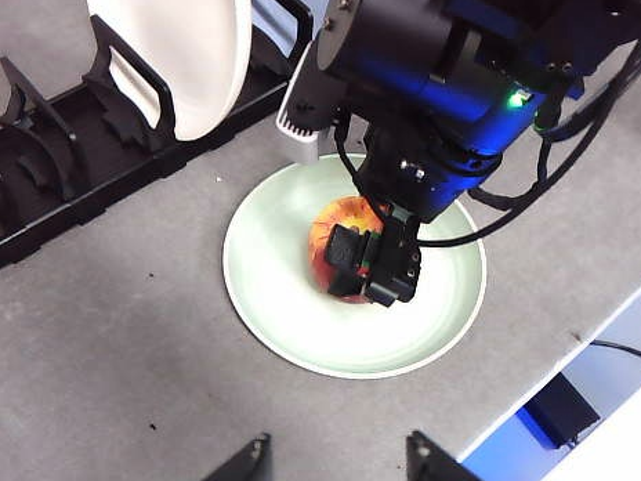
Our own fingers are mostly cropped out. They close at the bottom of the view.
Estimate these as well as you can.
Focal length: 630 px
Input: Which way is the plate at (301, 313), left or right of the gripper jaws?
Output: The plate at (301, 313) lies to the gripper's left.
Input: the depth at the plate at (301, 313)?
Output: Seen from the camera, the plate at (301, 313) lies at a depth of 18.6 inches.
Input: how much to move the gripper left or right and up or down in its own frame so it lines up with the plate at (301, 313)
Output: The alignment correction needed for the plate at (301, 313) in the gripper frame is 1.2 inches left and 3.3 inches down.
